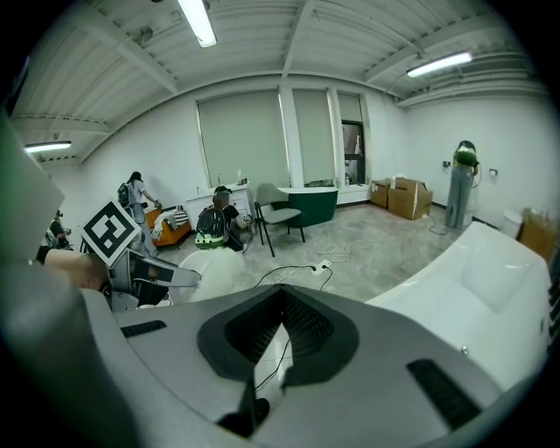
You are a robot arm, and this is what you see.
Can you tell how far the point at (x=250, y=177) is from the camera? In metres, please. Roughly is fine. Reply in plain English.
Measured from the camera, the point at (x=250, y=177) is 2.39 metres away.
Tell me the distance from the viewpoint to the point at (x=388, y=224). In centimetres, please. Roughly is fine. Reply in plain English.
The point at (x=388, y=224) lies at roughly 173 centimetres from the camera.
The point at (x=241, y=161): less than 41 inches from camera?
no
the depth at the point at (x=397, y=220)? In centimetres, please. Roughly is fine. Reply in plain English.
Seen from the camera, the point at (x=397, y=220) lies at a depth of 178 centimetres.
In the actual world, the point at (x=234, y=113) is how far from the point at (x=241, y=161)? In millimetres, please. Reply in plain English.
The direct distance between the point at (x=234, y=113) and the point at (x=241, y=161) works out to 936 millimetres.
